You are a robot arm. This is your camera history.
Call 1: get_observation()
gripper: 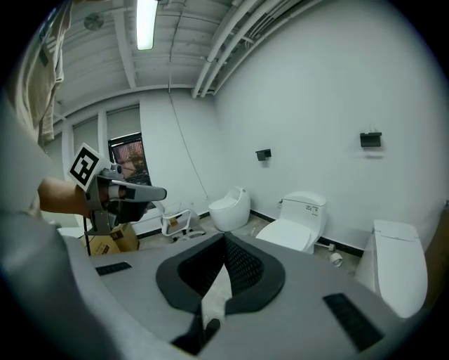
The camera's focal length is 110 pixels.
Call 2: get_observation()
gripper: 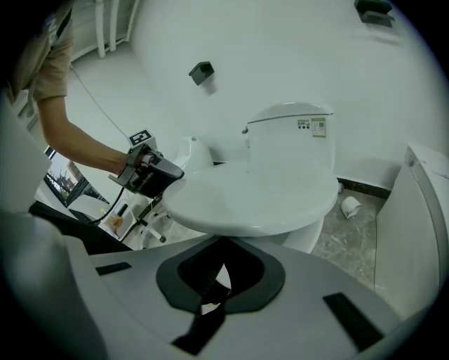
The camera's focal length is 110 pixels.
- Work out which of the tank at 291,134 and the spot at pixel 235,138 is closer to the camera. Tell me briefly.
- The tank at 291,134 is nearer.
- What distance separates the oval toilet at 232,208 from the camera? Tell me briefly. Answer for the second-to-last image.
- It's about 4.7ft away.
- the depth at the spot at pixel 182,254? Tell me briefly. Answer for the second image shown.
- I'd say 0.2ft.
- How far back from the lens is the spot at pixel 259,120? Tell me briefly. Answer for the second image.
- Somewhere near 1.4ft.
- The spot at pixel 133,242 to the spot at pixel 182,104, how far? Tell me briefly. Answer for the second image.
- Best guess: 6.2ft.
